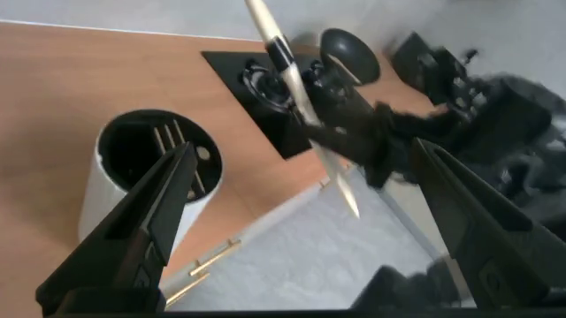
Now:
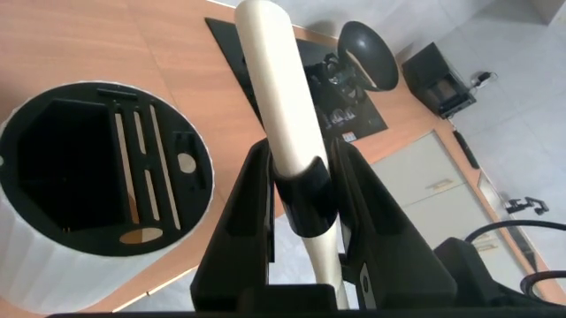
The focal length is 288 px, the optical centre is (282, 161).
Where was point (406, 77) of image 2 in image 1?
[395, 68]
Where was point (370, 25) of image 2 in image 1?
[348, 29]
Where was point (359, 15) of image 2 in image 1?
[335, 22]
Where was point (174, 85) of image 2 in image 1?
[185, 109]
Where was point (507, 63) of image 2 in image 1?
[490, 37]
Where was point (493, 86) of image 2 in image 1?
[483, 61]
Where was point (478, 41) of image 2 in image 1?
[459, 22]
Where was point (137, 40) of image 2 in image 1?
[151, 80]
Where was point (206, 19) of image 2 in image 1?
[202, 53]
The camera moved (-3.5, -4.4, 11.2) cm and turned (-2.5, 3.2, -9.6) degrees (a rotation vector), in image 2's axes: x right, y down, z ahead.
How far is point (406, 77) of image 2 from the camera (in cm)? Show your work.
In image 1: (395, 68)
Lens distortion: small
With the camera's turn undone = (395, 68) rotated by (2.5, -3.2, 9.6) degrees = (393, 75)
Parallax in x = 393 - 406 = -13 px
Pixels from centre = 393 - 282 = 111 px
Depth = (focal length * move right - pixels from centre * move ahead) / parallax = (288 * (-3.5) - 111 * 11.2) / (-13) = (-1008 - 1243.2) / (-13) = -2251.2 / (-13) = 173.2 cm
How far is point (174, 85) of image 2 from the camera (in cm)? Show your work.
In image 1: (185, 109)
Lens distortion: small
With the camera's turn undone = (185, 109) rotated by (2.5, -3.2, 9.6) degrees = (177, 77)
Parallax in y = 77 - 85 = -8 px, too small to triangulate
Depth ≈ 51.5 cm
